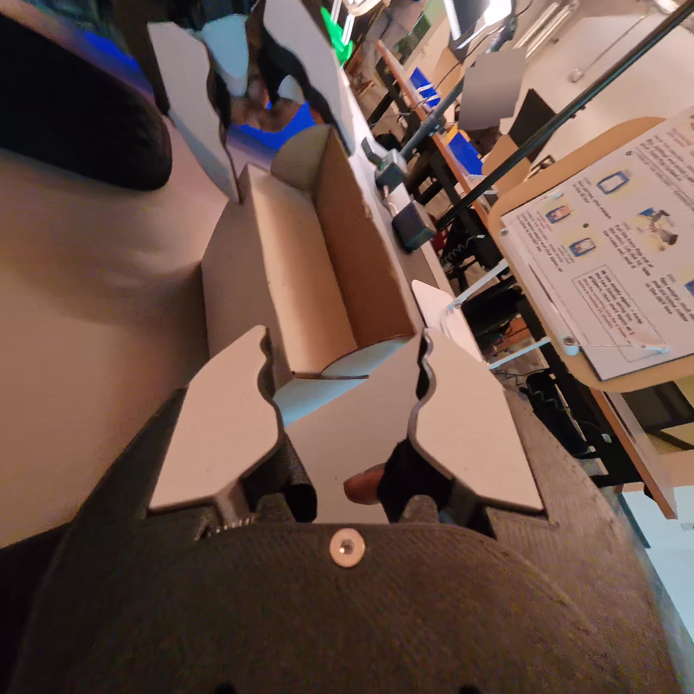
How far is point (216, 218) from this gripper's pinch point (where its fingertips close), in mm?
232

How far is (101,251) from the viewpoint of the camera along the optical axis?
0.207 metres

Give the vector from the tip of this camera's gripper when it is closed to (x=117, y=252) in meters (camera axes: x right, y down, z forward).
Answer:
(-0.168, -0.061, 0.069)

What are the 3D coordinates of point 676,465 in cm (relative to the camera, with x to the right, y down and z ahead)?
(374.1, 134.8, 330.6)

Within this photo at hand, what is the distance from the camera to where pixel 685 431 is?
11.449 feet

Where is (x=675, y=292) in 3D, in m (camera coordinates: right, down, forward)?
(0.389, -0.065, 0.345)

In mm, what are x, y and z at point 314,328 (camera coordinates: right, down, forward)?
(-18, -10, 160)

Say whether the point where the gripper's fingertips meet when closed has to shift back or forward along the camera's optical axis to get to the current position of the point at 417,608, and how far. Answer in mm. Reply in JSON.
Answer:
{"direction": "back", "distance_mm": 101}

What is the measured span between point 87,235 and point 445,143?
2.453 metres

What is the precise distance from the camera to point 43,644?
0.139 feet

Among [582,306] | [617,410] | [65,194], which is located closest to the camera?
[65,194]

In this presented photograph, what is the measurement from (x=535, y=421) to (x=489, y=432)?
1.5 cm

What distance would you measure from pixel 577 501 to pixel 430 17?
6.979m

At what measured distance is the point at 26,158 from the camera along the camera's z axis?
203 millimetres

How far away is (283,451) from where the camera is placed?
0.074 meters

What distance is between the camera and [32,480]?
139 mm

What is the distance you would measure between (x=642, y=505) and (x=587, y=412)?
324.1 cm

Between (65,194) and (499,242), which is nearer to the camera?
(65,194)

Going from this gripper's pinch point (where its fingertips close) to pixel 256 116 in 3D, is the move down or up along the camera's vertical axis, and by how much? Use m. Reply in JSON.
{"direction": "up", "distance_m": 0.166}

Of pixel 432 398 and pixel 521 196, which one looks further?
pixel 521 196

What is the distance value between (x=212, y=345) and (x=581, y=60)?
20.424 feet

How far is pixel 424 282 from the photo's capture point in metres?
0.584

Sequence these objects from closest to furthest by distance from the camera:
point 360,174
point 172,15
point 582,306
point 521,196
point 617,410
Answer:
1. point 172,15
2. point 582,306
3. point 521,196
4. point 360,174
5. point 617,410

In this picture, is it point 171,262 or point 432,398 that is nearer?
point 432,398

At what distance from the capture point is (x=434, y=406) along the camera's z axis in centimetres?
8.4

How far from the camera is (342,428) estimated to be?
0.278 m

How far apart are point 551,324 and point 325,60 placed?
391mm
